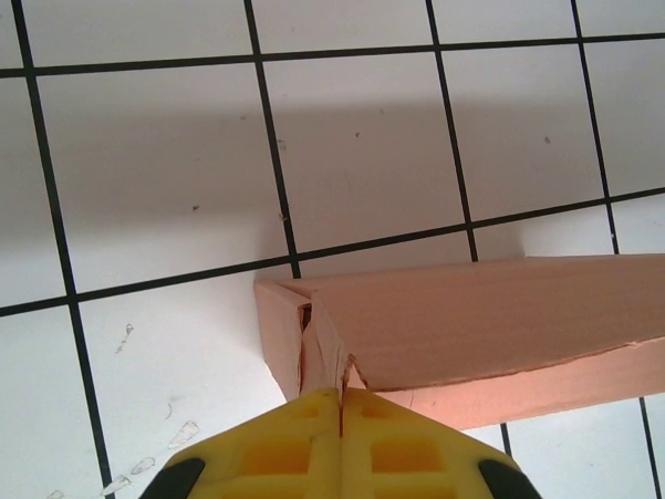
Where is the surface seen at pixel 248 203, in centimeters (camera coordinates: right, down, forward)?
(-4.0, -2.2, 21.1)

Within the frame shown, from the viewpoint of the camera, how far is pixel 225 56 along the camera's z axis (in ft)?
0.692

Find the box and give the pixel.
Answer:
[477, 316]

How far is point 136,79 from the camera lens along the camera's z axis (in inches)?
7.86

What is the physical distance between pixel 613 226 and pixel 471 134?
0.365 ft

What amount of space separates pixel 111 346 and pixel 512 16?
280 millimetres

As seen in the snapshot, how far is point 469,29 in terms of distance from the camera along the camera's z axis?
248mm

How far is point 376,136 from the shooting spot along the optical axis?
0.230m

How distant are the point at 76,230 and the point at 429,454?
181 millimetres

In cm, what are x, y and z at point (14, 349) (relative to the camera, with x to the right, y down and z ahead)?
(-13.4, 4.2, 18.2)

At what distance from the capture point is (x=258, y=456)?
2.77 inches

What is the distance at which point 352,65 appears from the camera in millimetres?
228

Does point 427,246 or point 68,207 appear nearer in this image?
point 68,207

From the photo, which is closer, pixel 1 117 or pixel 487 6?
pixel 1 117

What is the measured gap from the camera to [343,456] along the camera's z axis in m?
0.065

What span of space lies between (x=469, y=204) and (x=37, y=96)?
0.216m

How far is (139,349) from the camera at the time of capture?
0.195 metres

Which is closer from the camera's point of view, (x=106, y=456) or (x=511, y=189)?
(x=106, y=456)
